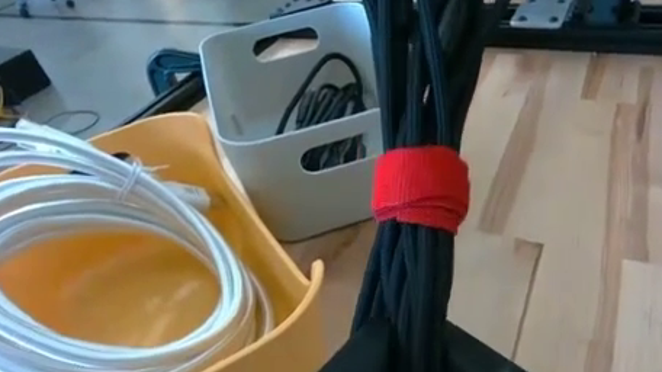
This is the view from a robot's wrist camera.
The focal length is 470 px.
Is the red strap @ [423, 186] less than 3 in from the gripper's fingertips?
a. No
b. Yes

b.

